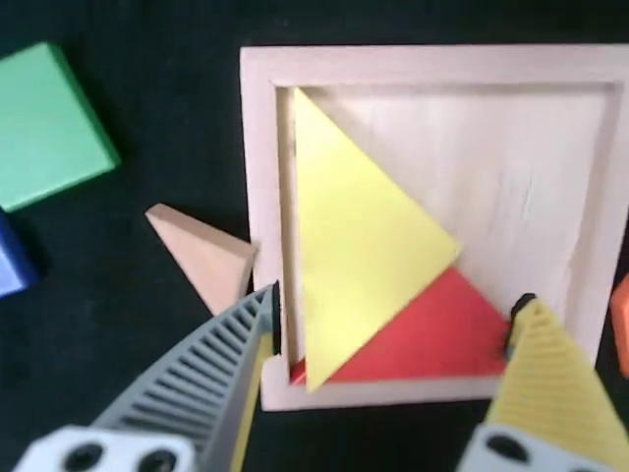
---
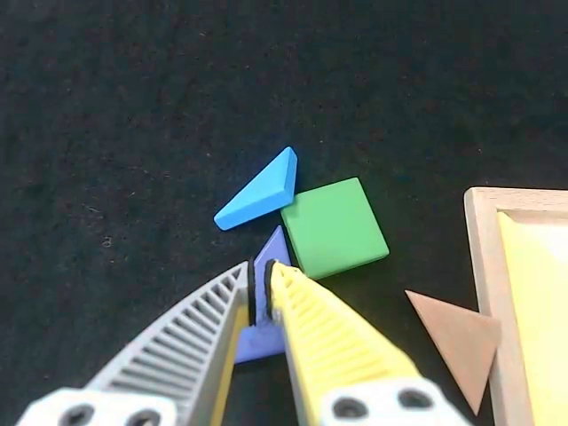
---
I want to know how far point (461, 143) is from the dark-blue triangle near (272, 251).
4.1 in
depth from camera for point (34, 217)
6.7 in
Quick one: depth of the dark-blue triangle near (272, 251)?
6.2 in
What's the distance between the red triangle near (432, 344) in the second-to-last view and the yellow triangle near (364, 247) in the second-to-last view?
1.7 in
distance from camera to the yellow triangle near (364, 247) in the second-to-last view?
5.7 in
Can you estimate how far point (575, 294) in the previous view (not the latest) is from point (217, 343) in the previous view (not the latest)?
5.0 in
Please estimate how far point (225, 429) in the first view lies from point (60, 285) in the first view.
3.7 in
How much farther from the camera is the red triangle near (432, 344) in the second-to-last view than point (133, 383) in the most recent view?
3.0 in
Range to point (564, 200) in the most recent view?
6.8 in
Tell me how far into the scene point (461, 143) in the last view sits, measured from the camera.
7.4 in
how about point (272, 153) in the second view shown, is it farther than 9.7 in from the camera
no
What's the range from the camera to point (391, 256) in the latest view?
6.6 in
